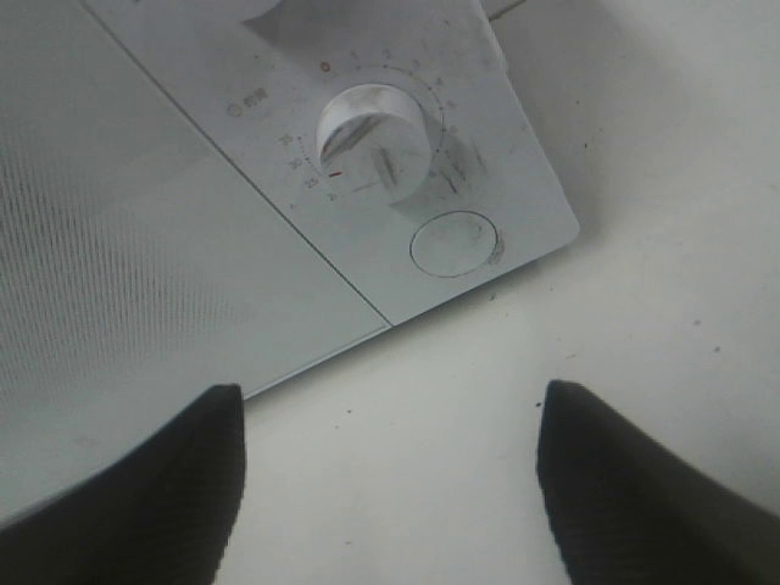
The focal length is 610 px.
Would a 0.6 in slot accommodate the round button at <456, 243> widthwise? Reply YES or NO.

NO.

